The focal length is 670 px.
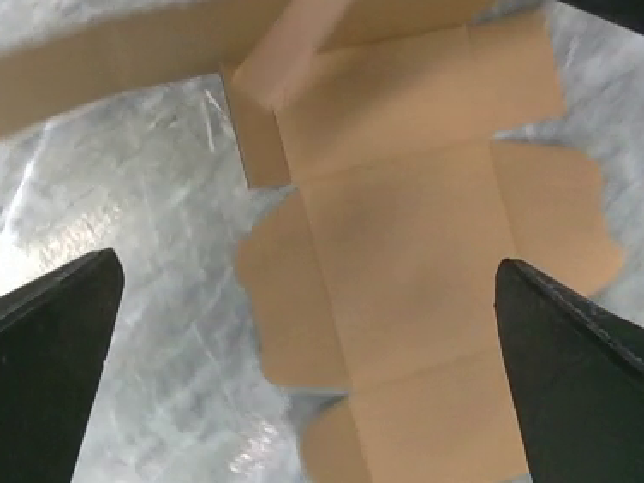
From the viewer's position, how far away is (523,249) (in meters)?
0.335

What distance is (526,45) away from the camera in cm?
33.6

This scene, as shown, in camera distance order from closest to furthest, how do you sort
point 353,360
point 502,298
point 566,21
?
point 502,298 → point 353,360 → point 566,21

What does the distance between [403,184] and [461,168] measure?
0.031 m

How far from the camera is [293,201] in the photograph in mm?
315

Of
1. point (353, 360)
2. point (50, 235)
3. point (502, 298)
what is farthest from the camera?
point (353, 360)

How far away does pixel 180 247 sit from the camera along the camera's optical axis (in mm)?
307

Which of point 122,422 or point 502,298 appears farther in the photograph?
point 122,422

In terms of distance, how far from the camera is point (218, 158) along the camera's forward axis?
1.017 ft

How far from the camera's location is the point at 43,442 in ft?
0.375

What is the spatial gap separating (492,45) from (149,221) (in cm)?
18.9

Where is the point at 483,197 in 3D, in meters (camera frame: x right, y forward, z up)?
(0.081, 0.332, 0.022)

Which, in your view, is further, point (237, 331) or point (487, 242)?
point (487, 242)

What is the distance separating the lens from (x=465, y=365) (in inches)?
12.97

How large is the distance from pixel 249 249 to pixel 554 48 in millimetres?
189

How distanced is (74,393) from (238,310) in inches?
7.29

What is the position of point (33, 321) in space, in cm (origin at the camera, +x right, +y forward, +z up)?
(-4.6, 10.9, -1.3)

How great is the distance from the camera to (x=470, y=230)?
33.1 centimetres

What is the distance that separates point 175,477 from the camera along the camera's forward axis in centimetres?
30.6

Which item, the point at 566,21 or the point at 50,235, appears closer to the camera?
the point at 50,235

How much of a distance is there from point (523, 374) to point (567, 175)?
0.238 metres

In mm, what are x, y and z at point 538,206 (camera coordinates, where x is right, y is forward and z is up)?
(110, 337, 18)
